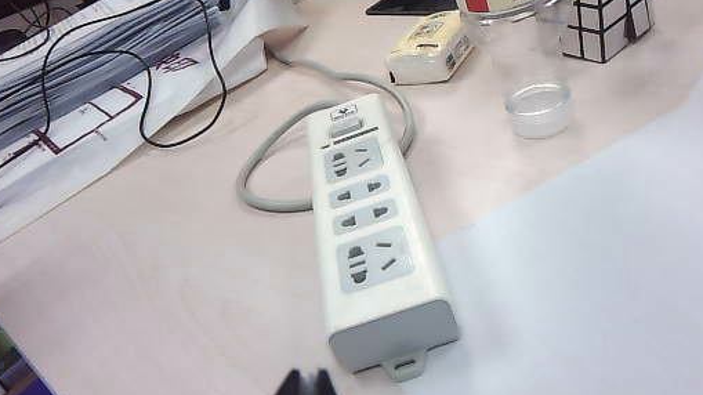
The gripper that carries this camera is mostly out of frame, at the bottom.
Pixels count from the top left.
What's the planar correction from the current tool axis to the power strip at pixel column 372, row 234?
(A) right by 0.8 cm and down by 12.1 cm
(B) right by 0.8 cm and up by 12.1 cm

(A) right by 0.8 cm and down by 12.1 cm

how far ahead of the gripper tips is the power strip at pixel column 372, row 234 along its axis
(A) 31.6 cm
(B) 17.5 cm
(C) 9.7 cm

(B) 17.5 cm

